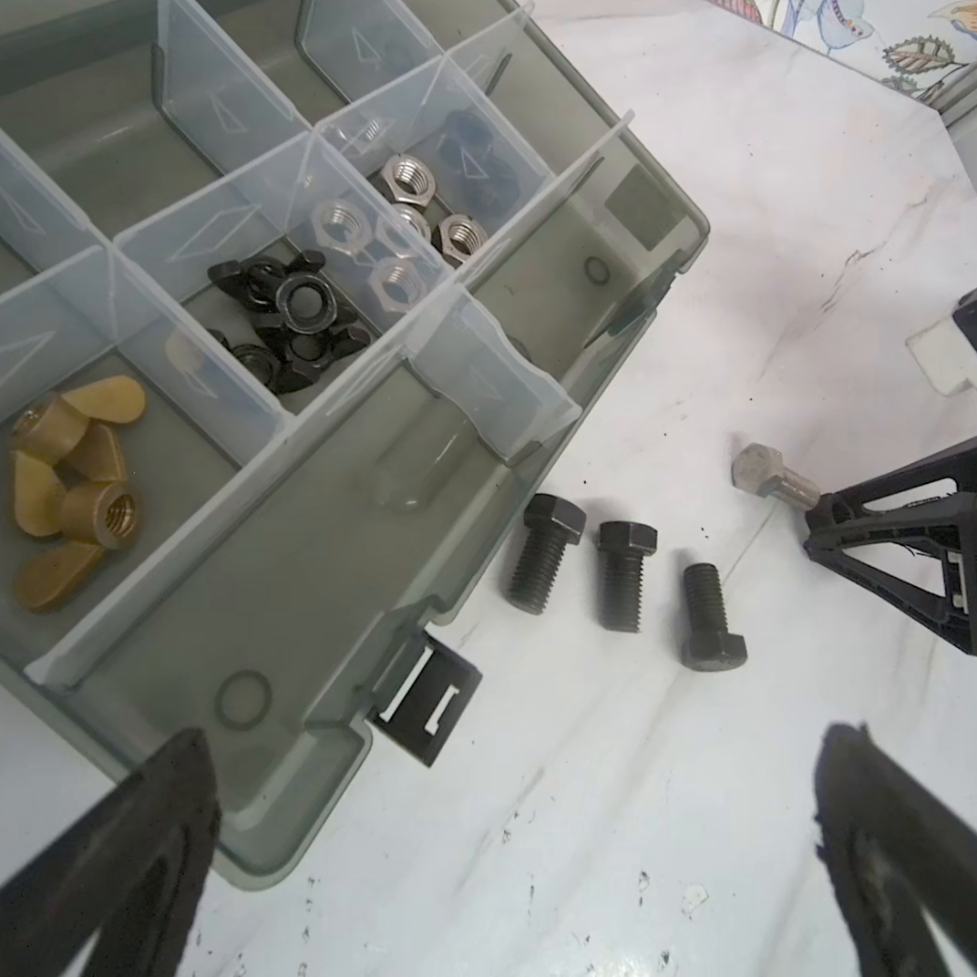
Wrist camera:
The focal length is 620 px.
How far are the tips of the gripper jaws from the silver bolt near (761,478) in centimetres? 25.0 cm
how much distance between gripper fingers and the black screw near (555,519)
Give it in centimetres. 14.2 cm
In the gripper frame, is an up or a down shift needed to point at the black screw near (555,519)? down
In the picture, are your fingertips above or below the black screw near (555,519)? below
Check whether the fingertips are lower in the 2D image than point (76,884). no
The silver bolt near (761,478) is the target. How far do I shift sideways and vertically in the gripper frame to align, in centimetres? right: 12.5 cm and down: 7.8 cm
